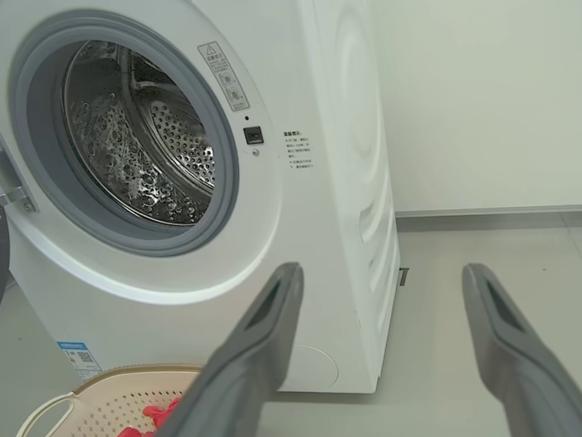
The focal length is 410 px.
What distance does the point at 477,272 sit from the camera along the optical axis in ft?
0.305

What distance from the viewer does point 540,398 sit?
61 millimetres

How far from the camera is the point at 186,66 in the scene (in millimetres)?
490

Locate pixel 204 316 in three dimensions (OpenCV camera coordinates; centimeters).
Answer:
(-12.9, 15.1, 64.5)

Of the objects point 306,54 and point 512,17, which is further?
point 512,17

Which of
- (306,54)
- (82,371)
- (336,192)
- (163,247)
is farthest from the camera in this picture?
(82,371)

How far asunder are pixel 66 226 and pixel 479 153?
2.895 ft

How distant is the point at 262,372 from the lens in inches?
3.14

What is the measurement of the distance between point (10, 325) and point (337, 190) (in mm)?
1078

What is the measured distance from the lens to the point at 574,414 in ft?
0.190

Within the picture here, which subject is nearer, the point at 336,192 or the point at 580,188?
the point at 336,192

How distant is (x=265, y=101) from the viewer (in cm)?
46.6

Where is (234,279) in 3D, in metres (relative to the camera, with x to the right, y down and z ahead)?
(-0.079, 0.089, 0.606)

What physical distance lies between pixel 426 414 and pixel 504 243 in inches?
22.77

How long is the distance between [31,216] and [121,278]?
0.515 feet

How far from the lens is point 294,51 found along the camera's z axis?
17.05 inches

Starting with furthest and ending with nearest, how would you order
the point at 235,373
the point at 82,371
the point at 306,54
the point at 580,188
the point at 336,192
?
the point at 580,188 → the point at 82,371 → the point at 336,192 → the point at 306,54 → the point at 235,373

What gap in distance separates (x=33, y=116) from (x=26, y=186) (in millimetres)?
107

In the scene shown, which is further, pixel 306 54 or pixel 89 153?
pixel 89 153

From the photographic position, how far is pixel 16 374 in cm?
96.2

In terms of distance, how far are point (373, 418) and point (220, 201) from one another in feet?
1.332

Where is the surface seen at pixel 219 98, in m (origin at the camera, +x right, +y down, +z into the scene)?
(-0.080, -0.138, 0.499)

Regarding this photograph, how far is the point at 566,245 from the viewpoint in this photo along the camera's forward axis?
920 millimetres
